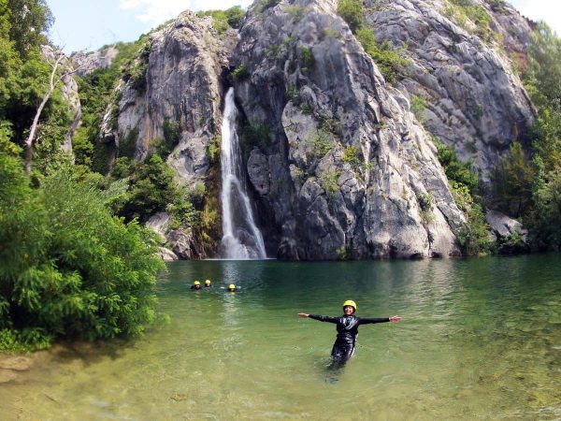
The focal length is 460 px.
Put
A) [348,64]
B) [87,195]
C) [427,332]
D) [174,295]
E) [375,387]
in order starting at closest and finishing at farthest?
1. [375,387]
2. [87,195]
3. [427,332]
4. [174,295]
5. [348,64]

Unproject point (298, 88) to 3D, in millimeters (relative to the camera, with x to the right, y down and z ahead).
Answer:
(1993, -13340, 50594)

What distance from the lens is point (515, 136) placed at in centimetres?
5569

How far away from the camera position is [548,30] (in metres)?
59.5

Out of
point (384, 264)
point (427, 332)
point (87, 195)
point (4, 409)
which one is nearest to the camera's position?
point (4, 409)

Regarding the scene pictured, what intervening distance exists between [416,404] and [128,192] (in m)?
45.1

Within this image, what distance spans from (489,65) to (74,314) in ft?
192

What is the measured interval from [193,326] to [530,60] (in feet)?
201

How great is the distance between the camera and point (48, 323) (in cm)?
1046

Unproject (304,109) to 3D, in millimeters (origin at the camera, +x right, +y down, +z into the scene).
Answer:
(2539, -10704, 49281)

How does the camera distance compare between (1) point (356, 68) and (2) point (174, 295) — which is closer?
(2) point (174, 295)

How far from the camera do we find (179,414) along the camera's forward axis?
26.6ft

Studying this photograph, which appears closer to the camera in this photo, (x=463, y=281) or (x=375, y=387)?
(x=375, y=387)

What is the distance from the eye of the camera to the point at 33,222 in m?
9.65

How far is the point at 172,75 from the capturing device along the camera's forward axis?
59.1 meters

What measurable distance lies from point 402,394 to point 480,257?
35.4 metres

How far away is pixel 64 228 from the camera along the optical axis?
419 inches

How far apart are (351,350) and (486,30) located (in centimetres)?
6475

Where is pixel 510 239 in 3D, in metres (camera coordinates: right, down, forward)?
(22.46, 2.79, 45.28)

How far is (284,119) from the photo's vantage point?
4984cm

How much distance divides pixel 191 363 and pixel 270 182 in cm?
4090

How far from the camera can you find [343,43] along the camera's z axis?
1965 inches
